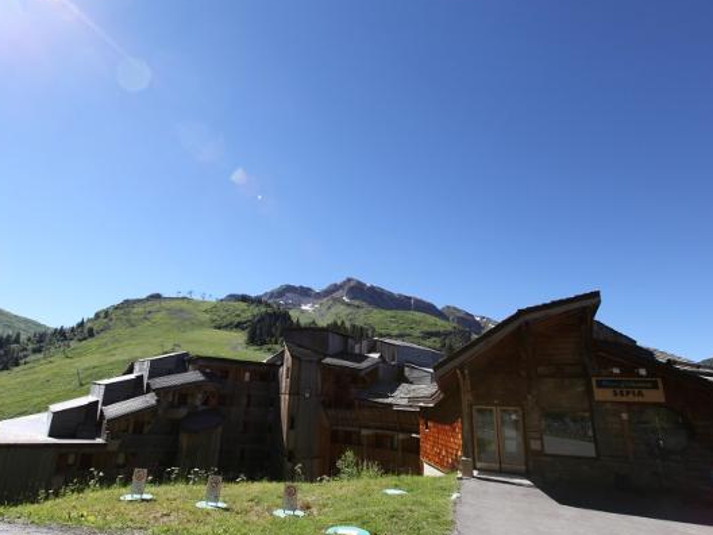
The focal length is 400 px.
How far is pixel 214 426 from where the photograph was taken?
35.9m

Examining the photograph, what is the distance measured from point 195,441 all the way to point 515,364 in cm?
2988

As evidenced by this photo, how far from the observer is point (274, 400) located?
1679 inches

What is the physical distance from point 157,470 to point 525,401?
31.2 m

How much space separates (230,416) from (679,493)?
3602 centimetres

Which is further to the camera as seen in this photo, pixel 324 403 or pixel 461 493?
pixel 324 403

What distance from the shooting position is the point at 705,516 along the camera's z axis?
12223mm

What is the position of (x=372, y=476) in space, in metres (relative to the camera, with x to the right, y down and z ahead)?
(0.64, 9.43, 18.19)

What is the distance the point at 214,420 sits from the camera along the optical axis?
1433 inches

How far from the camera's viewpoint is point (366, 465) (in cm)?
2084

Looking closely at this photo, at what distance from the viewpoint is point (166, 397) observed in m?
35.6

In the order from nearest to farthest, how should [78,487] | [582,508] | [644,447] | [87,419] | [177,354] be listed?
[582,508] → [644,447] → [78,487] → [87,419] → [177,354]

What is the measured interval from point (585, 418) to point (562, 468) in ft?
6.61

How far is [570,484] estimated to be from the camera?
49.0 ft

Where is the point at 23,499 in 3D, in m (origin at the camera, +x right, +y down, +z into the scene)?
(-20.04, 14.02, 23.05)

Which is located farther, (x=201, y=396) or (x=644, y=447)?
(x=201, y=396)

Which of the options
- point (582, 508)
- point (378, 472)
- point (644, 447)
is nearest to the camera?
point (582, 508)

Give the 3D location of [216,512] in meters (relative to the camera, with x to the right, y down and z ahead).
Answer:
(-4.04, 7.09, 11.36)

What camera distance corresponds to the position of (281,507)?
12.1 m

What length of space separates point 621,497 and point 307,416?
28290 mm

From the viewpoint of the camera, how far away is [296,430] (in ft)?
121

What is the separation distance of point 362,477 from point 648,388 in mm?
11600

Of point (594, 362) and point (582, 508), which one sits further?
point (594, 362)
